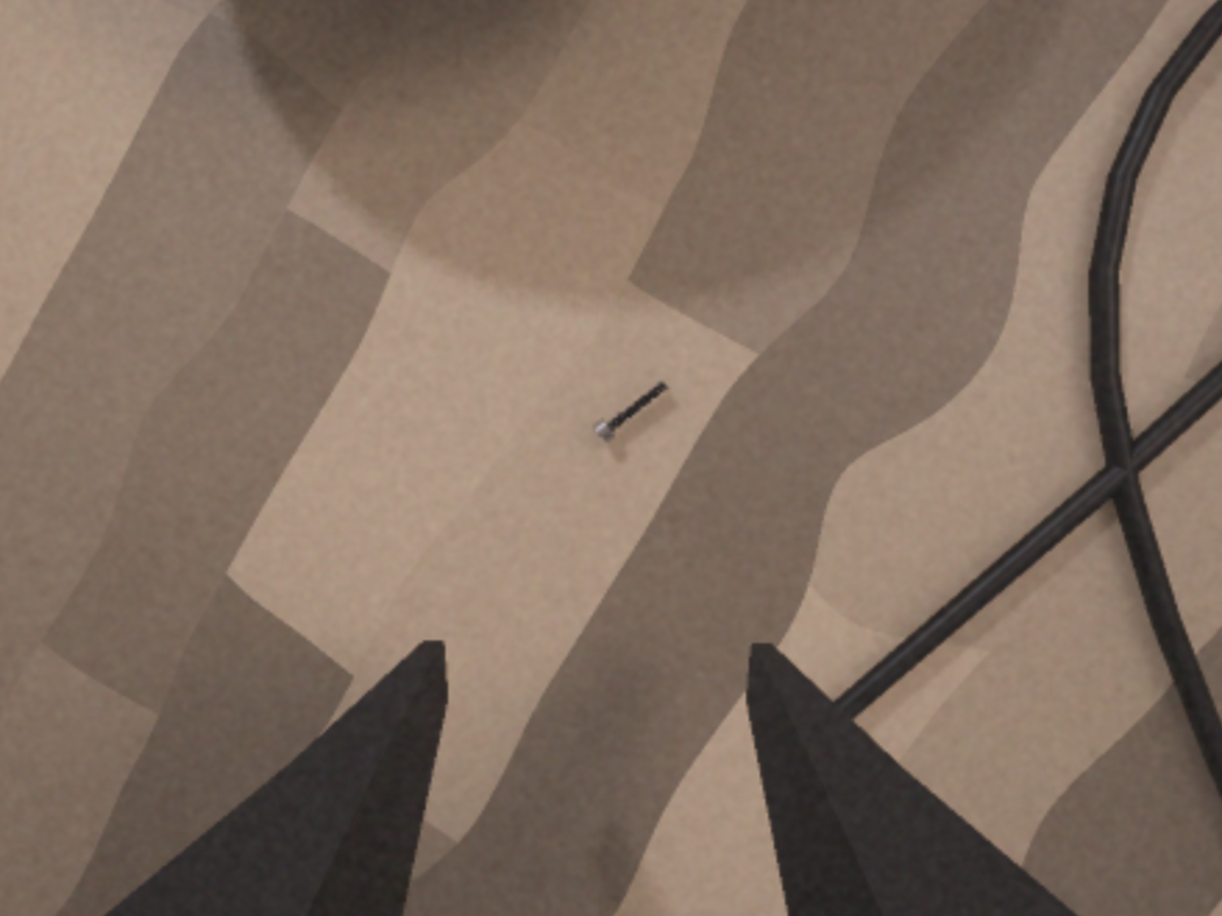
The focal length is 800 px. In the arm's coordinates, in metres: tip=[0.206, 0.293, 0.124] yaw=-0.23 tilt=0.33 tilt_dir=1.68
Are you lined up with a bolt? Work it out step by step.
Bolt: pixel (627, 413)
Spot straight below the gripper: (615, 622)
Offset right in the picture ≈ 0.003 m
Offset up in the picture ≈ 0.050 m
Picture right, in the arm's axes = (cos(yaw), sin(yaw)) = (cos(-0.23), sin(-0.23)) = (0.974, -0.228)
Picture up, in the arm's axes = (-sin(yaw), cos(yaw)) = (0.228, 0.974)
Move = offset right × picture right + offset up × picture up = 0.003 × (0.974, -0.228) + 0.050 × (0.228, 0.974) = (0.014, 0.048) m
Target = tip + move = (0.206, 0.293) + (0.014, 0.048) = (0.220, 0.341) m
Distance to move = √(0.014² + 0.048²) = 0.050 m
Lined up (within 0.02 m)? 0.050 ≥ 0.02, so no
